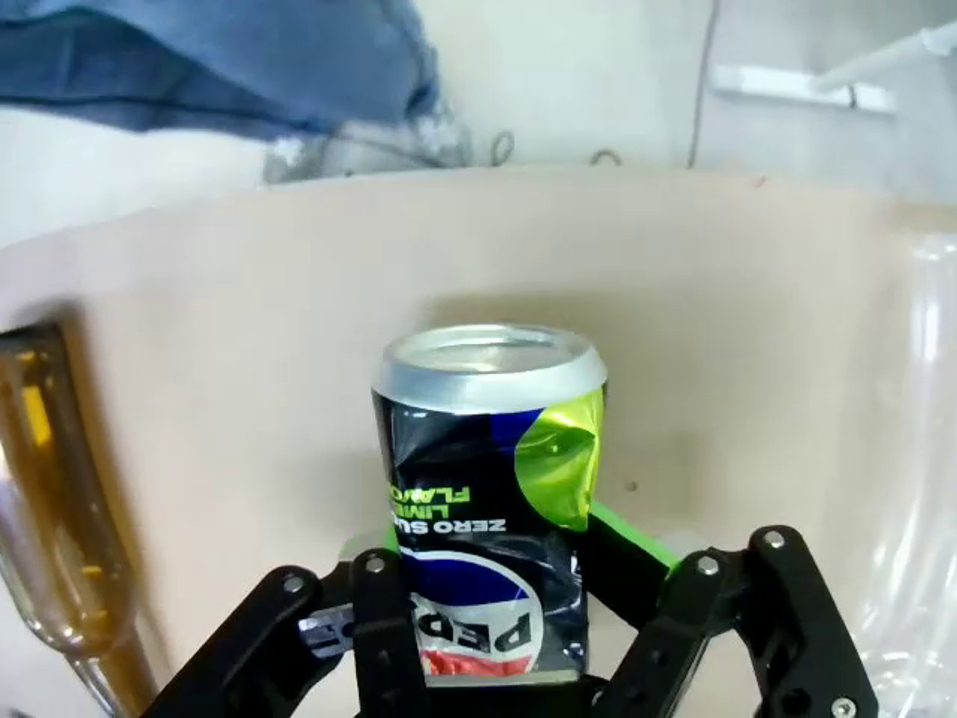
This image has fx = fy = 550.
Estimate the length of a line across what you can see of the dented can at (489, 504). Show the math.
Physical size ≈ 4.2 cm
Opposite edges: (392, 504), (589, 504)
Apparent size = 589 - 392 = 197 px
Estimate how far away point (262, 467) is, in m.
0.17
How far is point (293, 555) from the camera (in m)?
0.17
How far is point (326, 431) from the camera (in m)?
0.16
